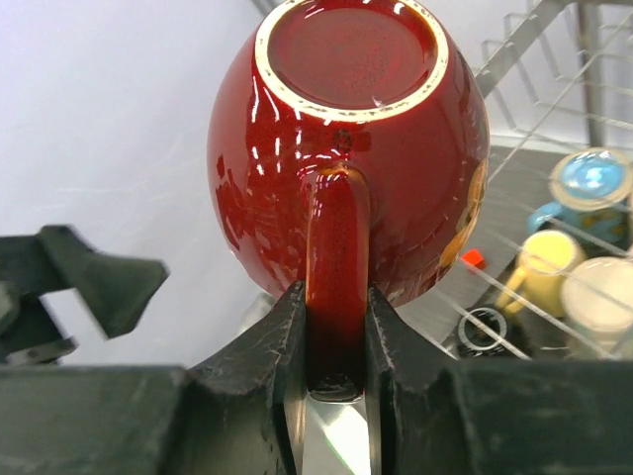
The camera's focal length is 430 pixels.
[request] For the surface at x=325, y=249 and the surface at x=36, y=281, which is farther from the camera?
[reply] The surface at x=36, y=281.
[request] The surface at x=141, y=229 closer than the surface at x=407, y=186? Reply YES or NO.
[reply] NO.
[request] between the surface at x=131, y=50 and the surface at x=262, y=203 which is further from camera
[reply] The surface at x=131, y=50.
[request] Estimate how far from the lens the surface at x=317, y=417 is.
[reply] 67.6 centimeters.
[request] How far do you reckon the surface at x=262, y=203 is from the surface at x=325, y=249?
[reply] 2.9 centimeters.
